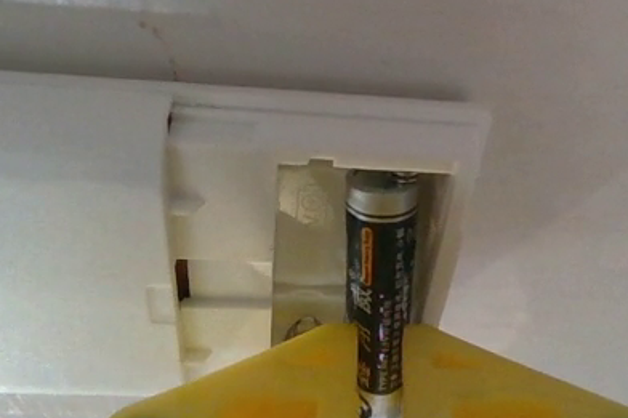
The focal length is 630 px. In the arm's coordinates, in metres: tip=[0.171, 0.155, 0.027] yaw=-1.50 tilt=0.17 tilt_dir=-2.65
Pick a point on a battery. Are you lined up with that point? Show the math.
Battery: at (380, 196)
Going straight down, the gripper lands at: (377, 277)
Error right in the image ≈ 0.000 m
Error up in the image ≈ 0.029 m
Image right, in the arm's axes = (cos(yaw), sin(yaw)) = (cos(-1.50), sin(-1.50)) = (0.071, -0.997)
Image up, in the arm's axes = (-sin(yaw), cos(yaw)) = (0.997, 0.071)
Move = error right * image right + error up * image up = 0.000 * (0.071, -0.997) + 0.029 * (0.997, 0.071) = (0.029, 0.002) m
Goal = tip + move = (0.171, 0.155) + (0.029, 0.002) = (0.200, 0.157) m
Length of the move = sqrt(0.029^2 + 0.002^2) = 0.029 m
Lined up (within 0.02 m)? 0.029 >= 0.02, so no
